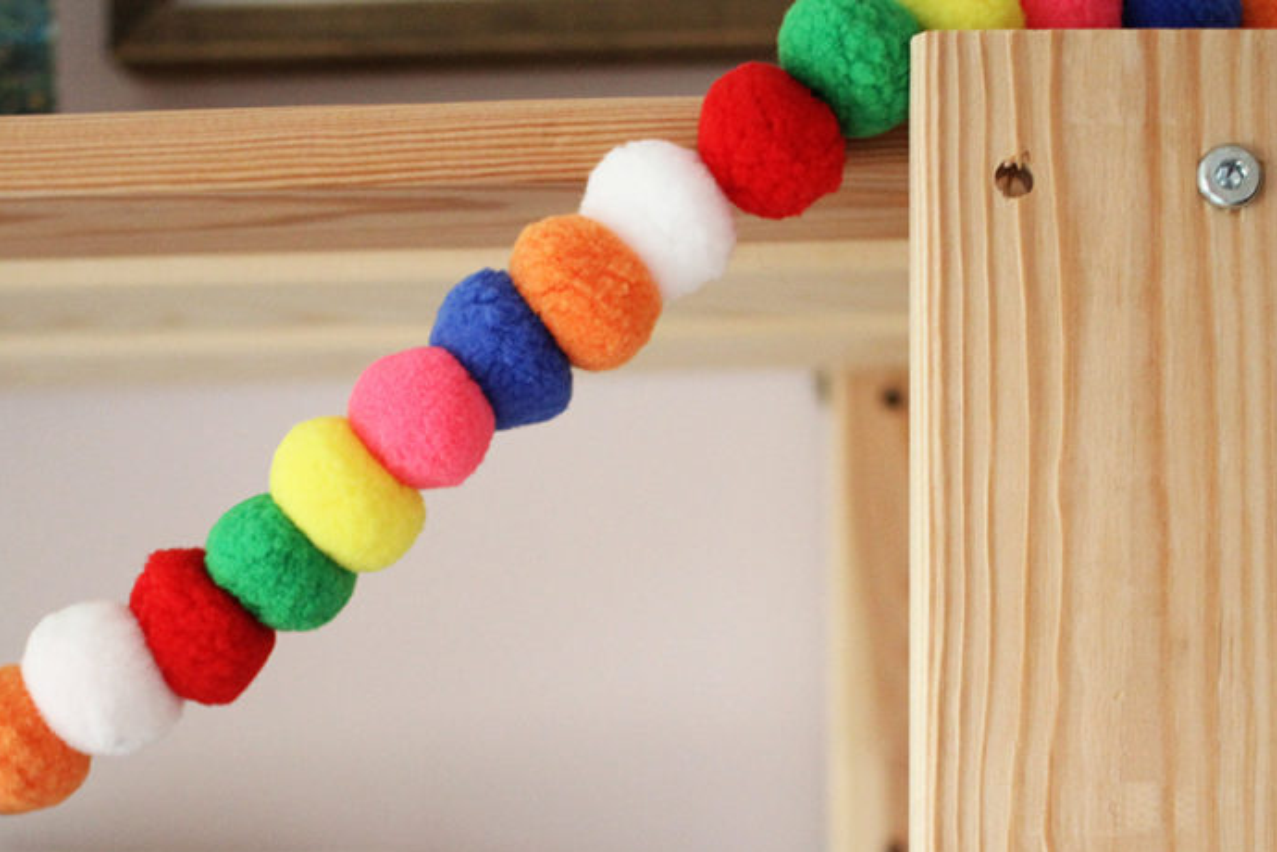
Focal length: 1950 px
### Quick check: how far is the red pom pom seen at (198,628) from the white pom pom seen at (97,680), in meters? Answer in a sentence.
The segment joining the red pom pom seen at (198,628) and the white pom pom seen at (97,680) has a length of 0.018 metres.

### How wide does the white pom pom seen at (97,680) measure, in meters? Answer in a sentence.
Width-wise, the white pom pom seen at (97,680) comes in at 0.026 metres.

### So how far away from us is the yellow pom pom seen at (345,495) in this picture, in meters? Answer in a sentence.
The yellow pom pom seen at (345,495) lies at roughly 0.307 metres from the camera.

